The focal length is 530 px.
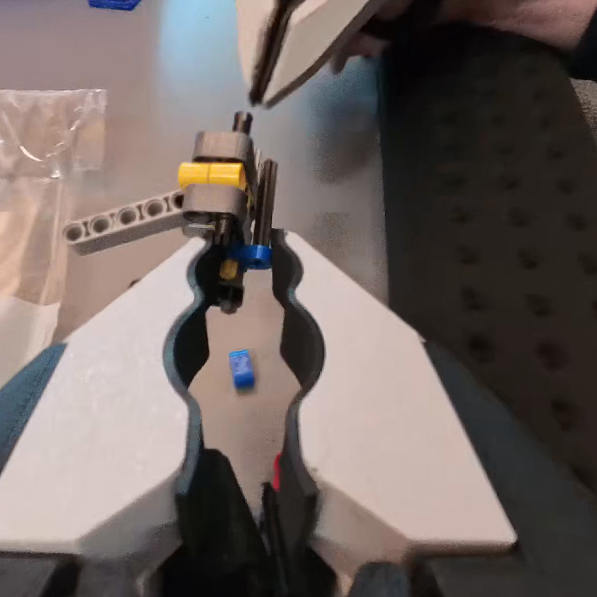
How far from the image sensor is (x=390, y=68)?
0.959 feet

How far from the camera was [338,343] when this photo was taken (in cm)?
9.5

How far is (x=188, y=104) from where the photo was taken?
0.30 m

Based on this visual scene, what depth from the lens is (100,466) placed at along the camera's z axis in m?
0.07

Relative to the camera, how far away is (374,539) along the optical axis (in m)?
0.07

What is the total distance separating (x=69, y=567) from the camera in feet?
0.20

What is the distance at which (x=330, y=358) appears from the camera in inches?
3.62

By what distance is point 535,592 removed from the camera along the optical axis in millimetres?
61

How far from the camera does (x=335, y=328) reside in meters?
0.10
